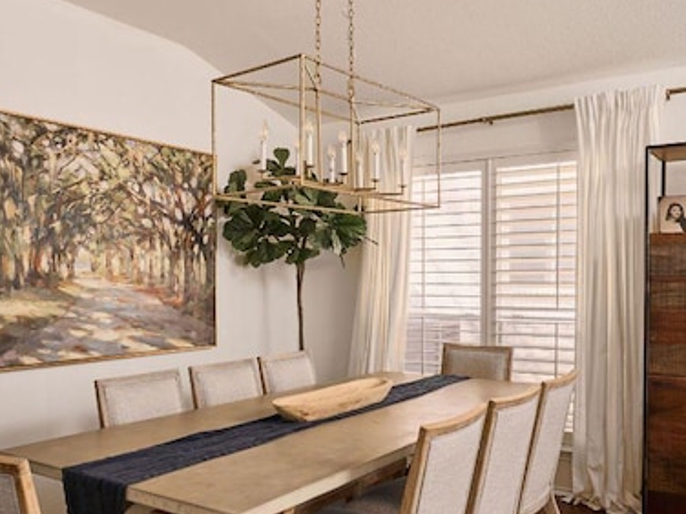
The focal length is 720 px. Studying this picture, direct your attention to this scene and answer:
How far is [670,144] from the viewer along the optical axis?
151 inches

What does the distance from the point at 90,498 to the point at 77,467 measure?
0.13 m

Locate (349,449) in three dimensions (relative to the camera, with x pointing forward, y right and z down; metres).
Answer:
(2.40, 0.02, 0.65)

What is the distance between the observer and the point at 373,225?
5181 millimetres

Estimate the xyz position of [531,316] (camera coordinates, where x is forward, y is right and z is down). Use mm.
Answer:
(4629, 1181, 378)

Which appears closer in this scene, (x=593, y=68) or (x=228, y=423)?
(x=228, y=423)

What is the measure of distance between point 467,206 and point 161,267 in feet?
6.76

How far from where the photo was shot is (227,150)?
15.8ft

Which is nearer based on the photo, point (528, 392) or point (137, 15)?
point (528, 392)

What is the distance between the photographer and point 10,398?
133 inches

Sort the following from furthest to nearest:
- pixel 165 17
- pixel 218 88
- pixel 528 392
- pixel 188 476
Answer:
pixel 218 88, pixel 165 17, pixel 528 392, pixel 188 476

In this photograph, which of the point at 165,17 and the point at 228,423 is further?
the point at 165,17

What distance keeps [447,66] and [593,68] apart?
826 mm

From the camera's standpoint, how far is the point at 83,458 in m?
2.20

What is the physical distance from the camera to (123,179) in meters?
3.96

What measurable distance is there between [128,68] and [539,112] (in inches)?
97.4

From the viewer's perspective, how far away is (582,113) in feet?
14.4

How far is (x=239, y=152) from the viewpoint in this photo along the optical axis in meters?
4.91

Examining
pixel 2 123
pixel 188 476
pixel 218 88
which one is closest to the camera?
pixel 188 476

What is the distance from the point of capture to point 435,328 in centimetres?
503

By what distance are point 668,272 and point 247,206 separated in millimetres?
2405

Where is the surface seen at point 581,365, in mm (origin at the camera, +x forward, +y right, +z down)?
(4320, 1390, 642)

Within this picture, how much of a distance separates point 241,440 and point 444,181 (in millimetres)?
2955
